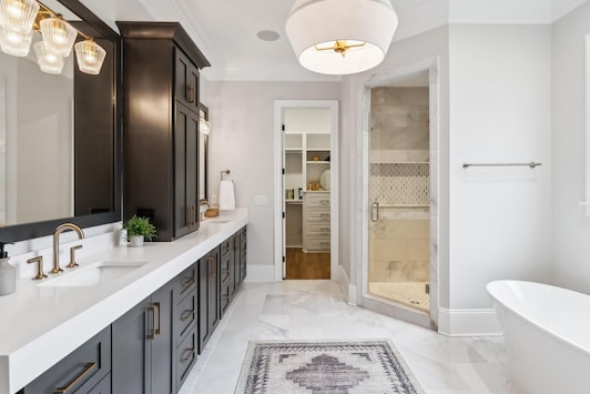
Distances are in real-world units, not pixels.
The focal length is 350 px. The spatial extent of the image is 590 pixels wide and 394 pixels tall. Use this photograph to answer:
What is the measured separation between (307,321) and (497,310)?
5.36 feet

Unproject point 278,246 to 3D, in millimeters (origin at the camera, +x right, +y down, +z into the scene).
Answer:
(-209, 668, 4635)

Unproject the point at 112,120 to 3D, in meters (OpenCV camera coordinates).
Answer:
(-1.17, -0.49, 2.32)

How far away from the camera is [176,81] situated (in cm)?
247

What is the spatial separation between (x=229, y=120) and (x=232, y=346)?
290 centimetres

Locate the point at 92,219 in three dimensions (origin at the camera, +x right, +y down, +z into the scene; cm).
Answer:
(-119, 13, 211)

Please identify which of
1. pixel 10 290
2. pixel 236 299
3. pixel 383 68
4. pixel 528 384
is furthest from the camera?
pixel 236 299

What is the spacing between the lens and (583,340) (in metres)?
2.14

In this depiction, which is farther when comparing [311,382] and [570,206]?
[570,206]

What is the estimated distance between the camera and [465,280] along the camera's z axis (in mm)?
2866

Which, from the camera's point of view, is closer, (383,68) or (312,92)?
(383,68)

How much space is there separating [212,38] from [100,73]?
1911 mm

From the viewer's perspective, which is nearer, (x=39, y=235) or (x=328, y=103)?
(x=39, y=235)

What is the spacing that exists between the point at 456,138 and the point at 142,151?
2.43 metres

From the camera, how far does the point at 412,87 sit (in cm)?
422

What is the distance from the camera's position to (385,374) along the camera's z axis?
88.8 inches

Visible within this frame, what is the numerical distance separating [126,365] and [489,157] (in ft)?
9.53

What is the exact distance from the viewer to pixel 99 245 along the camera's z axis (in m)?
2.15

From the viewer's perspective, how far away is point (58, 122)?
1855 mm

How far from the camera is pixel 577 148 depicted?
8.53 ft

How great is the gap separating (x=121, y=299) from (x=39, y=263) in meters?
0.51

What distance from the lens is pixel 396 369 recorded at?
7.62ft

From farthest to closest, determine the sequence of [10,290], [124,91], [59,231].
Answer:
[124,91], [59,231], [10,290]
